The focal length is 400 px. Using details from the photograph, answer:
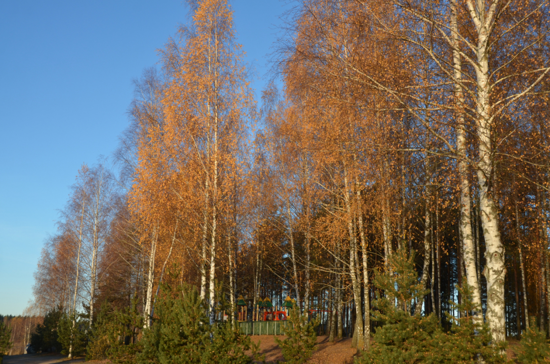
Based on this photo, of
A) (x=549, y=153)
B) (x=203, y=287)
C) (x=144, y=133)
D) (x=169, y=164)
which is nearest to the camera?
(x=549, y=153)

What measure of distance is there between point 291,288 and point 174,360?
25309mm

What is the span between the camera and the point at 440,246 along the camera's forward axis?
829 inches

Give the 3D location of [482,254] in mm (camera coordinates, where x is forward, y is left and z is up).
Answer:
(22969, -12041, -4218)

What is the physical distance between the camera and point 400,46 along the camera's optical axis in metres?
8.62

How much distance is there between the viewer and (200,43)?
13.2 metres

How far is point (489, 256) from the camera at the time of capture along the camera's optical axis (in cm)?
612

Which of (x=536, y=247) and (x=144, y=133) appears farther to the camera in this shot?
(x=144, y=133)

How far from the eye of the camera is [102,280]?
2741cm

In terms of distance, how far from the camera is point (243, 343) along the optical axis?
861 centimetres

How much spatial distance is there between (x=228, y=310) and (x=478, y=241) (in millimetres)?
10226

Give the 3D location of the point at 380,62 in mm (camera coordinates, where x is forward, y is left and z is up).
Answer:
(8188, -2177, 2480)

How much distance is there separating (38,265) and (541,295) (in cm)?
3935

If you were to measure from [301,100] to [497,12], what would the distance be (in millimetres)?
10138

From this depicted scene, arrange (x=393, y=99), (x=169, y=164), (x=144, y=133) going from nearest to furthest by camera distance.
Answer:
(x=393, y=99)
(x=169, y=164)
(x=144, y=133)

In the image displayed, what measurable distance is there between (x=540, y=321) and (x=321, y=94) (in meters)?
12.9

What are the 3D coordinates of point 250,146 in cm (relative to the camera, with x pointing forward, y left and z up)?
(1300, 79, 117)

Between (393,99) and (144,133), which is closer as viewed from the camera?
(393,99)

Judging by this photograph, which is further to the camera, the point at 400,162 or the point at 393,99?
the point at 400,162

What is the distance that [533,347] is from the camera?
589 centimetres

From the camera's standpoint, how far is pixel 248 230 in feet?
63.4

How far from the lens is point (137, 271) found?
2538 centimetres

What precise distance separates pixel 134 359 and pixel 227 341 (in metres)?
4.72
